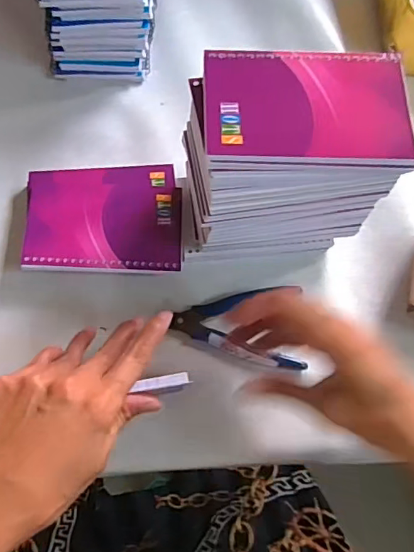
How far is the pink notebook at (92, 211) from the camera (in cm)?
42.0
